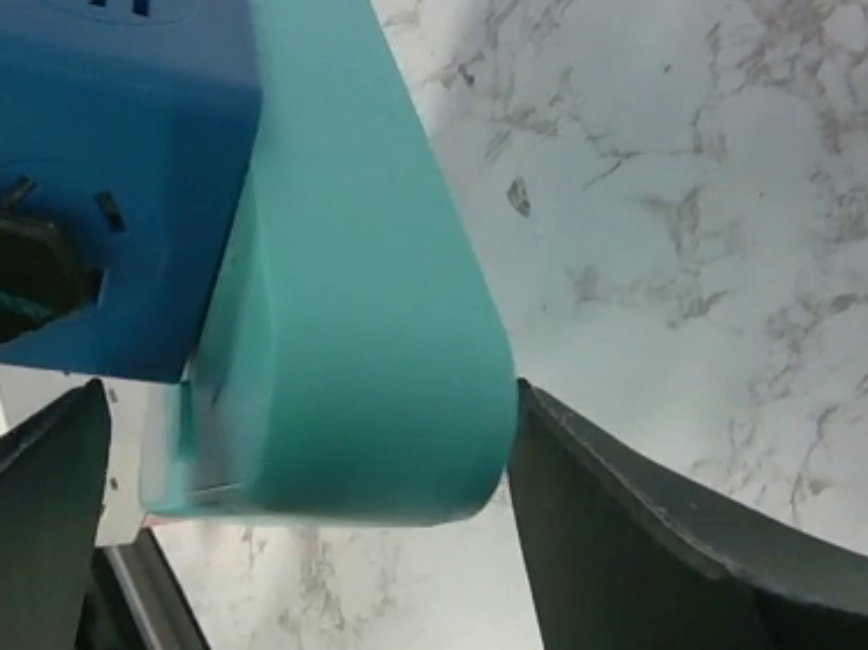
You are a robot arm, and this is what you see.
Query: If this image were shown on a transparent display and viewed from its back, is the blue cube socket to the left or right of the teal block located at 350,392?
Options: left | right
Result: right
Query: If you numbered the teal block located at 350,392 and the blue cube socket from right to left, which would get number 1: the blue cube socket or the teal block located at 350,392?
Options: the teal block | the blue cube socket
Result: the teal block
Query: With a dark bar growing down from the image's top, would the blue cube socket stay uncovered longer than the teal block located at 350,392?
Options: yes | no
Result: no
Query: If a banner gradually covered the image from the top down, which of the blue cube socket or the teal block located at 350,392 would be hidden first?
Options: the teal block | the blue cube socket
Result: the blue cube socket
